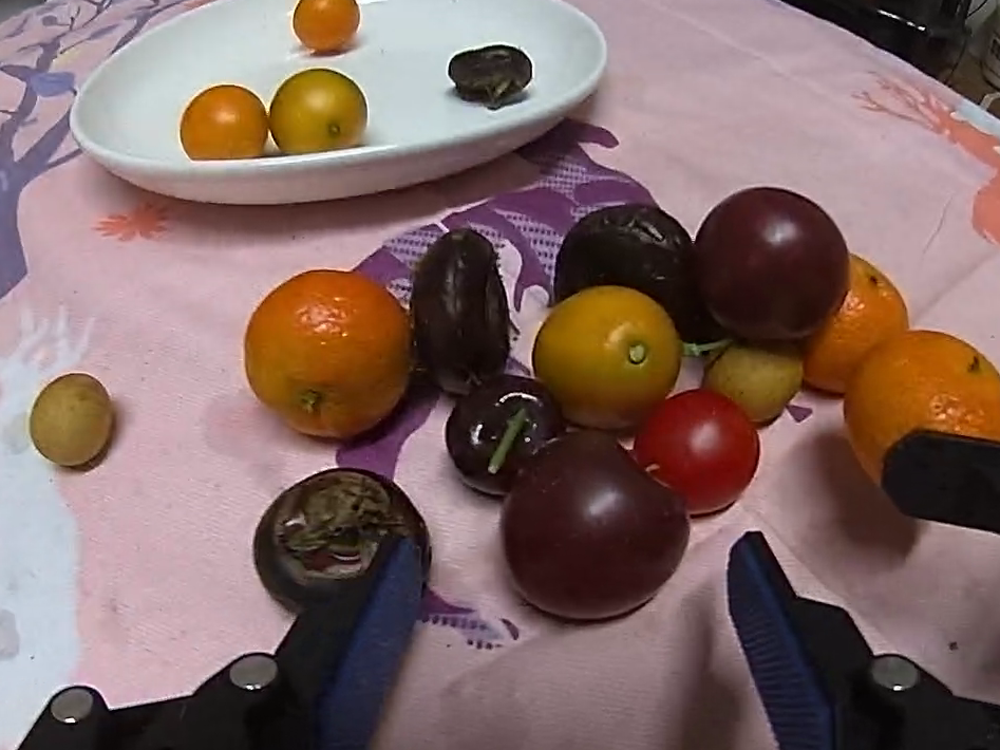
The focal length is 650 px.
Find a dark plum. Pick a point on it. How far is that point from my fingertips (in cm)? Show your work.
Where the fingertips would meet: pixel (570, 555), depth ≈ 13.1 cm
Dark plum: pixel (591, 524), depth ≈ 12.2 cm
Ahead = object depth − fingertip depth = 12.2 − 13.1 = -0.9 cm
Right of the fingertips ≈ 0.4 cm
Down from the fingertips ≈ -0.9 cm
Straight-line distance = √(ahead² + right² + down²) = √((-0.9)² + 0.4² + (-0.9)²) = 1.3 cm
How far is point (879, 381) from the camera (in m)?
0.134
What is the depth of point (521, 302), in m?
0.204
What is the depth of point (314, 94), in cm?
20.4
